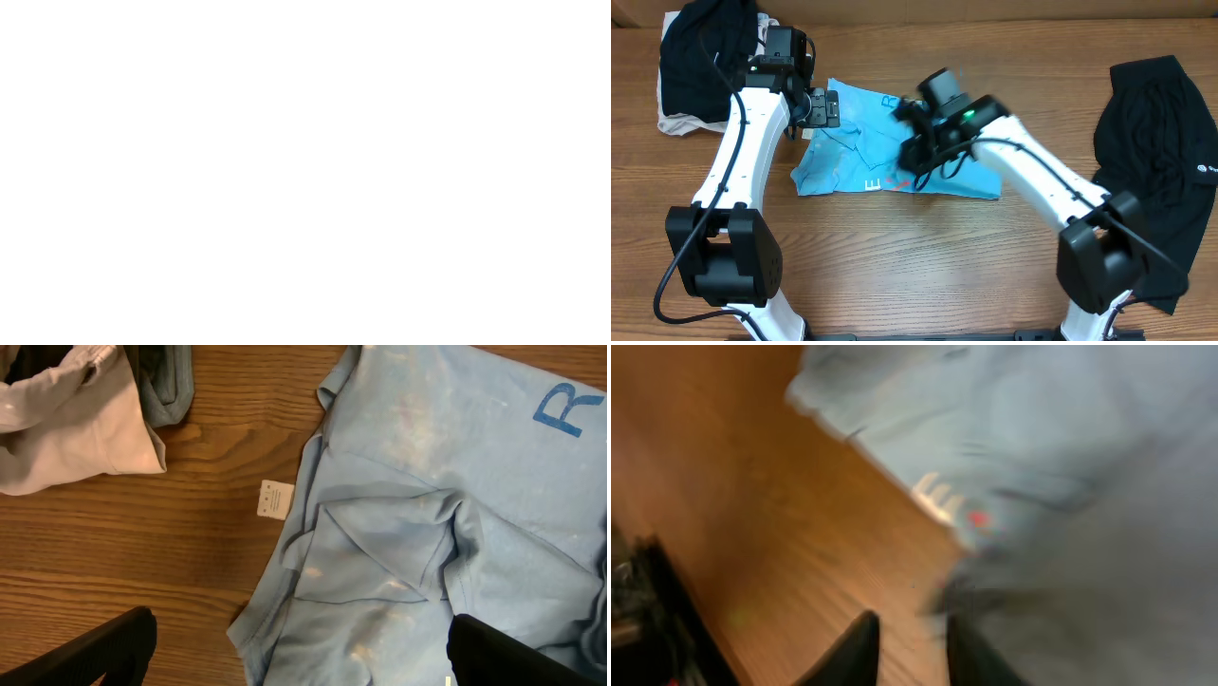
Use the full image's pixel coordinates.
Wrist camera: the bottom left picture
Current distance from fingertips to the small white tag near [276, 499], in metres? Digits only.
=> 0.14
